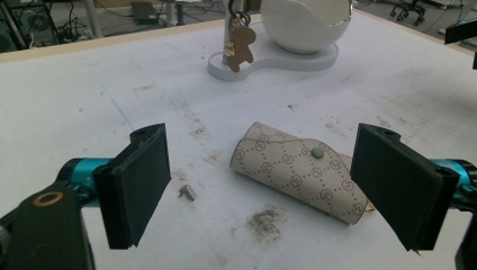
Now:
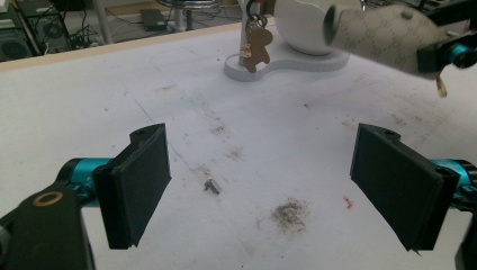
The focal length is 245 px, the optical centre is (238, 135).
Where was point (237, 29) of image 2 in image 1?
[221, 27]
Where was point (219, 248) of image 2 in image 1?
[190, 258]
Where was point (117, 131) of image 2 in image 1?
[91, 133]
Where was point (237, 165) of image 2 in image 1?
[215, 170]
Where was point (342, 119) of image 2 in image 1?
[326, 121]
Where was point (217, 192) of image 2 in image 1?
[192, 199]
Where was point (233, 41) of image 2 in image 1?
[219, 38]
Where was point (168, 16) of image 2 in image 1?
[159, 9]
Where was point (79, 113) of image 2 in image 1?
[51, 113]
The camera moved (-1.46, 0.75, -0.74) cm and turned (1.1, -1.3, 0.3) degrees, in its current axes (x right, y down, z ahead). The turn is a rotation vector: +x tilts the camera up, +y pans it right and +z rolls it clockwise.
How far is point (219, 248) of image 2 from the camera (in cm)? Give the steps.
In image 1: (190, 258)
Lens distortion: small
Corrected for the turn = (190, 258) rotated by (-1.1, 1.3, -0.3) degrees = (196, 264)
Parallax in x = 196 − 219 = -23 px
Pixels from centre = 196 − 238 = -42 px
Depth = (focal length × move right − pixels from centre × move ahead) / parallax = (245 × (-1.46) − (-42) × (-0.74)) / (-23) = (-357.7 − 31.08) / (-23) = -388.78 / (-23) = 16.9 cm
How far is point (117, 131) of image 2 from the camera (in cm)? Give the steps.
In image 1: (91, 133)
Lens distortion: small
Corrected for the turn = (91, 133) rotated by (-1.1, 1.3, -0.3) degrees = (98, 138)
Parallax in x = 98 − 117 = -19 px
Pixels from centre = 98 − 238 = -140 px
Depth = (focal length × move right − pixels from centre × move ahead) / parallax = (245 × (-1.46) − (-140) × (-0.74)) / (-19) = (-357.7 − 103.6) / (-19) = -461.3 / (-19) = 24.3 cm
